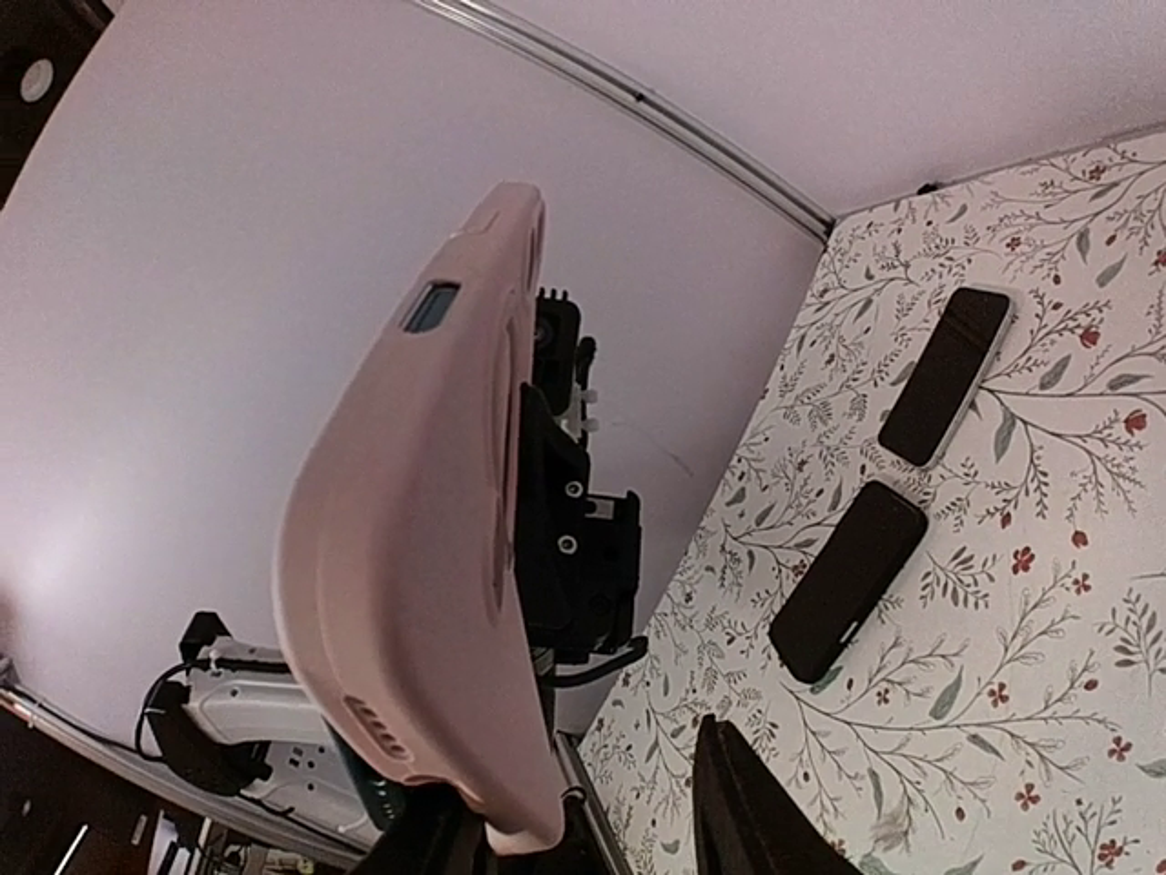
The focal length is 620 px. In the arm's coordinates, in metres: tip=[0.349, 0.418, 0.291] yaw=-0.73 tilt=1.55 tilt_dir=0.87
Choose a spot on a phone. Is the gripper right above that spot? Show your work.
Phone: at (880, 529)
Where the gripper would land: (1129, 839)
Offset right in the picture ≈ -0.025 m
Offset up in the picture ≈ 0.268 m
Picture right, in the arm's axes = (cos(yaw), sin(yaw)) = (cos(-0.73), sin(-0.73)) = (0.745, -0.667)
Picture up, in the arm's axes = (-sin(yaw), cos(yaw)) = (0.667, 0.745)
Move = offset right × picture right + offset up × picture up = -0.025 × (0.745, -0.667) + 0.268 × (0.667, 0.745) = (0.160, 0.216) m
Target = tip + move = (0.349, 0.418) + (0.160, 0.216) = (0.509, 0.634) m
Distance to move = √(0.160² + 0.216²) = 0.269 m
Lined up (within 0.02 m)? 0.269 ≥ 0.02, so no
